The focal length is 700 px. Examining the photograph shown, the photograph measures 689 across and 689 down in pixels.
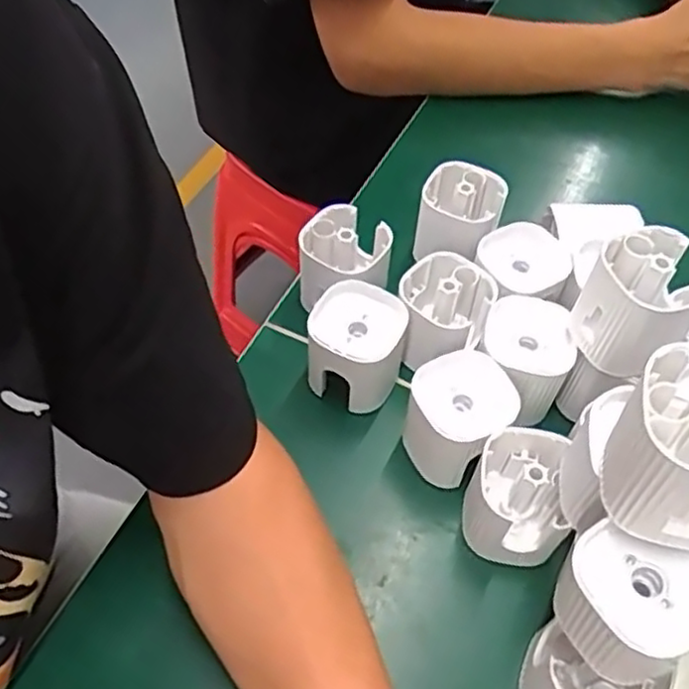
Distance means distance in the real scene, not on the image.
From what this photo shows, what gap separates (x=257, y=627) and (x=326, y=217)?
26.0 centimetres

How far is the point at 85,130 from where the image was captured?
0.798ft

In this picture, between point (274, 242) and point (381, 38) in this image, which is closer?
point (381, 38)

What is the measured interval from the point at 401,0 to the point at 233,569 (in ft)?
1.688

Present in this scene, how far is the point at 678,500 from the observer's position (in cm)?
25.5

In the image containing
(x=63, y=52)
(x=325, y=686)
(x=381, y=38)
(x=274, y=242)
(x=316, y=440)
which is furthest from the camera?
(x=274, y=242)

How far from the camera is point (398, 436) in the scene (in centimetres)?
45.0

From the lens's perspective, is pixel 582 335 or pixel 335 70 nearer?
pixel 582 335

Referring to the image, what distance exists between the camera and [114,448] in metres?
0.324

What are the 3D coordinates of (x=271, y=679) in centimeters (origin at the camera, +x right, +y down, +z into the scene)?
(-3.3, 15.2, 31.7)

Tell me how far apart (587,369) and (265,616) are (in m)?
0.227

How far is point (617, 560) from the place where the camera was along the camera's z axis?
11.21 inches

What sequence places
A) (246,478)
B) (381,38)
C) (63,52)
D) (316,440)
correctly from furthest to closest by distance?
(381,38)
(316,440)
(246,478)
(63,52)

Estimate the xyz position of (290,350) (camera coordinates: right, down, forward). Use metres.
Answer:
(-0.037, 0.004, 0.479)

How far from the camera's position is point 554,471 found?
36.3 centimetres

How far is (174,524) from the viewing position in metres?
0.351

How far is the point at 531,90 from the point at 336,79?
186 mm

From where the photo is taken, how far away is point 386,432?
17.82 inches

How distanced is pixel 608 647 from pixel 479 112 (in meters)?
0.482

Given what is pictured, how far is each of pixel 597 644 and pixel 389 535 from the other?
132 mm

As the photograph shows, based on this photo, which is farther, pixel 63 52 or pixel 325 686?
pixel 325 686

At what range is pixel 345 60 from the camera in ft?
2.157

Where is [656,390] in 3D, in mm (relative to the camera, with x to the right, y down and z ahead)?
(112, 16, 247)
